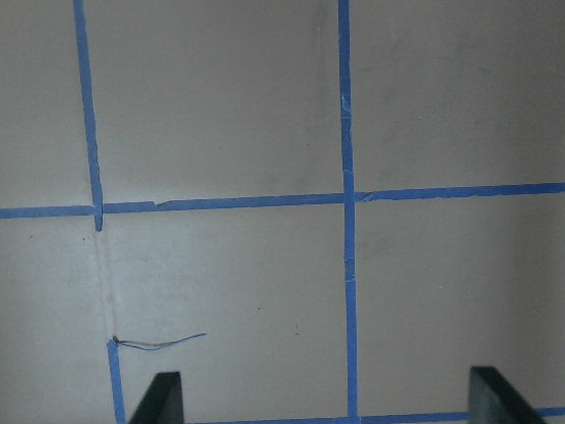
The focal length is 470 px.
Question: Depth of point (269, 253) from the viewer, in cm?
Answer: 47.2

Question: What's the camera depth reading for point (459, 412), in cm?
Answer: 50.0

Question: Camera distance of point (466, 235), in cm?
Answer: 46.6

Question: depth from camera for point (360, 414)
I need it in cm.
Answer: 50.1

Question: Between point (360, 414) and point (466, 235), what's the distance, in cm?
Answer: 21.9

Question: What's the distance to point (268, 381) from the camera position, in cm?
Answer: 49.5

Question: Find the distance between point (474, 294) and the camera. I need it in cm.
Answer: 47.7

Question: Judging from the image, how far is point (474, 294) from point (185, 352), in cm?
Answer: 30.1

